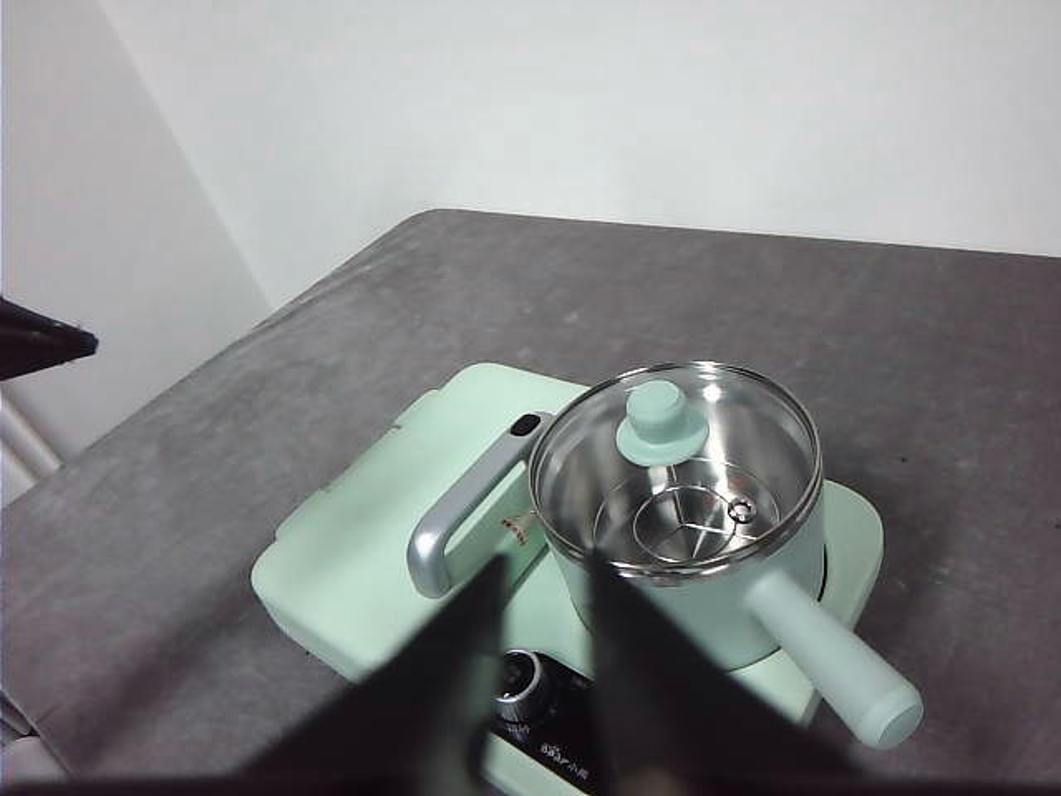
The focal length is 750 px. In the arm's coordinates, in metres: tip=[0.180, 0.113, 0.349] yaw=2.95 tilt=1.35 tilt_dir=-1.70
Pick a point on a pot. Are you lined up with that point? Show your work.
Pot: at (672, 480)
Going straight down, the gripper lands: below the picture
Error right in the picture ≈ 0.018 m
Error up in the picture ≈ 0.252 m
Picture right, in the arm's axes = (cos(yaw), sin(yaw)) = (cos(2.95), sin(2.95)) = (-0.982, 0.190)
Picture up, in the arm's axes = (-sin(yaw), cos(yaw)) = (-0.190, -0.982)
Move = error right × picture right + error up × picture up = 0.018 × (-0.982, 0.190) + 0.252 × (-0.190, -0.982) = (-0.066, -0.244) m
Goal = tip + move = (0.180, 0.113) + (-0.066, -0.244) = (0.114, -0.131) m
Distance to move = √((-0.066)² + (-0.244)²) = 0.253 m
Lined up (within 0.02 m)? 0.253 ≥ 0.02, so no
